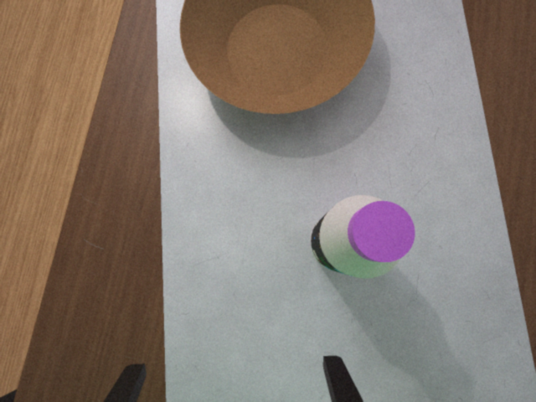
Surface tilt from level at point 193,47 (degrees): 49°
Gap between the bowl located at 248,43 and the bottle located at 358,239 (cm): 8.3 cm
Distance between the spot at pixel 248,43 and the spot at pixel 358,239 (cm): 24.1 cm
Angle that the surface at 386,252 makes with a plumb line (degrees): 90°
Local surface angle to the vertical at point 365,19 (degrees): 38°
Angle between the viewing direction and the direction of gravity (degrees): 10°
